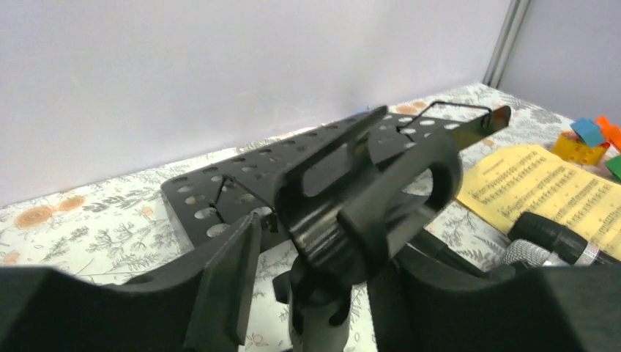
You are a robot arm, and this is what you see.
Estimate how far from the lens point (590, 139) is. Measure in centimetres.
approx. 44.5 cm
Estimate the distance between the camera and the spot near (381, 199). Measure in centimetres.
approx. 8.5 cm
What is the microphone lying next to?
The microphone is next to the yellow paper.
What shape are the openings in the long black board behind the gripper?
Round
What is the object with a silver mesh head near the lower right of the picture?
A microphone
